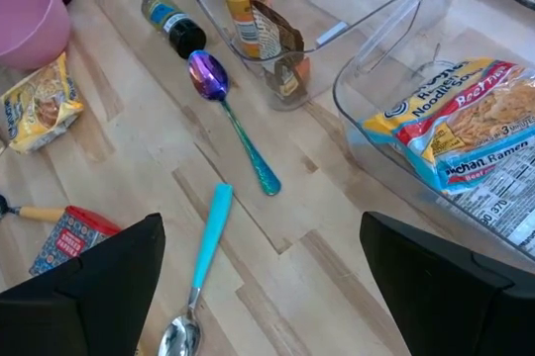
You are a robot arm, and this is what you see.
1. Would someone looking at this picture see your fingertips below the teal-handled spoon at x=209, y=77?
yes
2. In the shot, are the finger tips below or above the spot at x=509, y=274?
above
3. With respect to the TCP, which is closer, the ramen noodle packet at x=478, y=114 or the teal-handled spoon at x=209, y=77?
ramen noodle packet
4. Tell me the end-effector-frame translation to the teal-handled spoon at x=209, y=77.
left 0.048 m; up 0.030 m; forward 0.304 m
